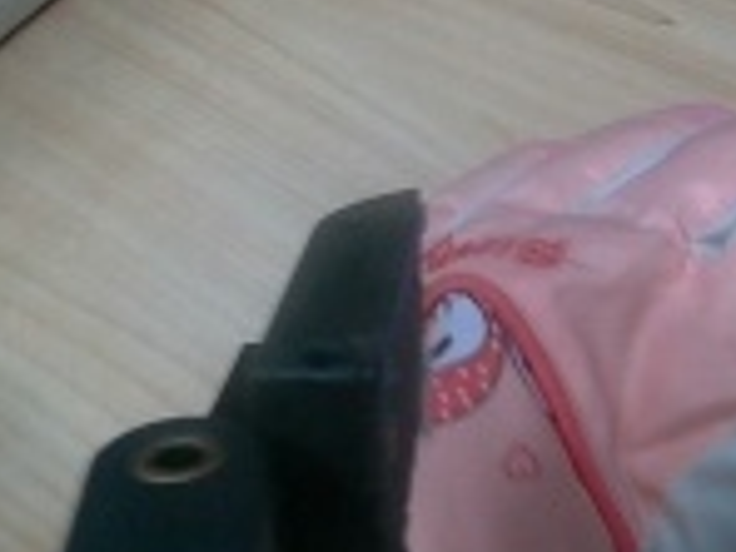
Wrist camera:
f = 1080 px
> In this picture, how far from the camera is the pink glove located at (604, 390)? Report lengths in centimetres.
Around 15.1 cm.
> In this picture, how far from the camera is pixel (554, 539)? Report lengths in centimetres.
Around 14.4 cm.
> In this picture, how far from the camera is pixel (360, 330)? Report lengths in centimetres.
Around 7.8 cm.
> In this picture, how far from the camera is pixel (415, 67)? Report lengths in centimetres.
Around 29.6 cm.
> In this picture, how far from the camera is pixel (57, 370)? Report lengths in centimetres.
Around 25.7 cm.
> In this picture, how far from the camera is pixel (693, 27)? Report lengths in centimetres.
Around 29.2 cm.
